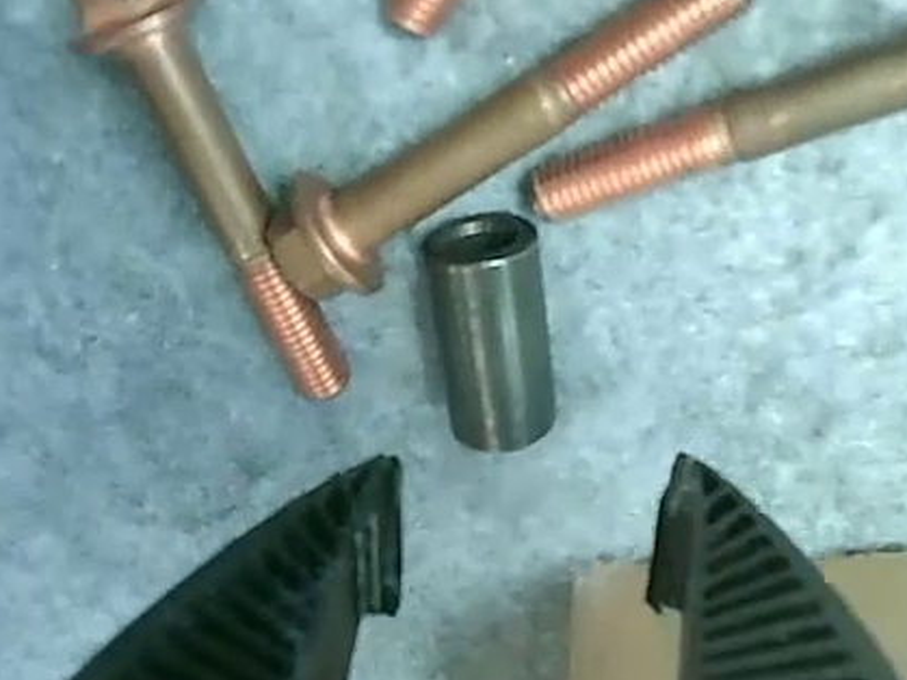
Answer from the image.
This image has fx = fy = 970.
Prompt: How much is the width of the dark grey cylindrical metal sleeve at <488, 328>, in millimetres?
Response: 17mm

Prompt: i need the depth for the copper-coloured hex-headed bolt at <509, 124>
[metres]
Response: 0.135m

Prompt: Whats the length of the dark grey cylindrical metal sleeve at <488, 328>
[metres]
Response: 0.037m

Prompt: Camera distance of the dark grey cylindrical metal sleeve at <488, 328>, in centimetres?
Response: 14.4cm

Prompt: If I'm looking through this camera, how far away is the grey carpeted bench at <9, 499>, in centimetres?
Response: 19.2cm

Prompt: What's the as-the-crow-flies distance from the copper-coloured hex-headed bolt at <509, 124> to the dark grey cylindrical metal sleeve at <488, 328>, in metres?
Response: 0.030m

